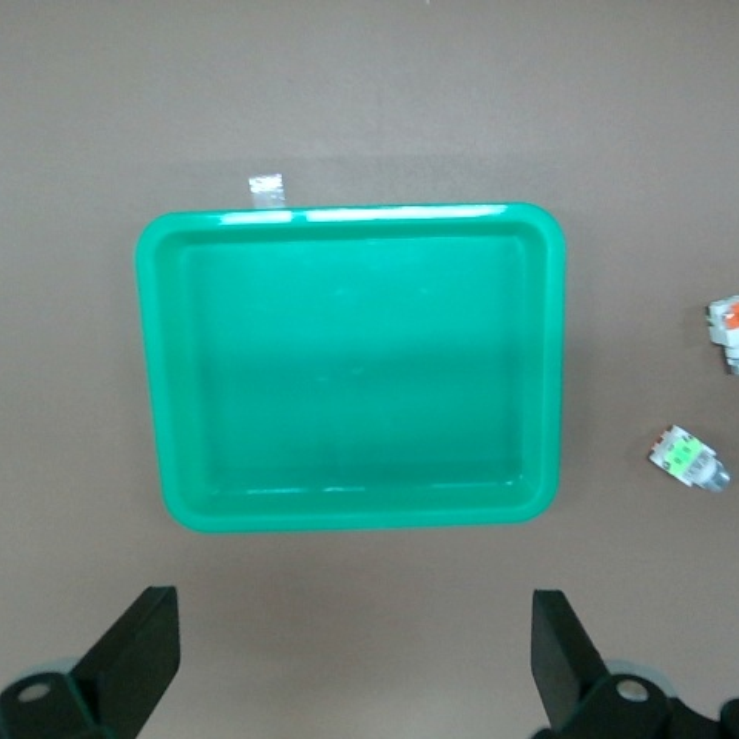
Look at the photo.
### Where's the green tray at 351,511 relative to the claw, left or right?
left

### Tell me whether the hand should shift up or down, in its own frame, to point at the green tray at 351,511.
down

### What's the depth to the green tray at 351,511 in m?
0.512 m

